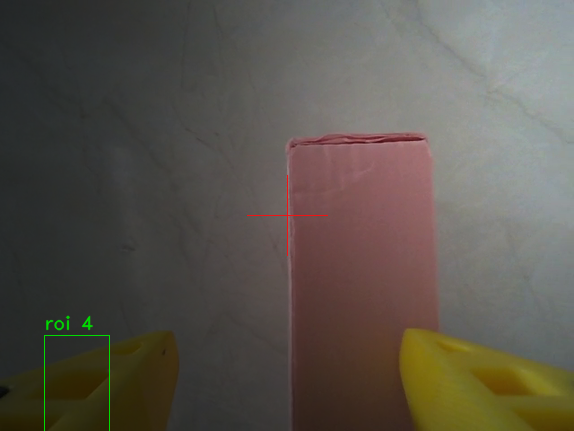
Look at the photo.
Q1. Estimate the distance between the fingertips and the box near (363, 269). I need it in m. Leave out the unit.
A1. 0.029

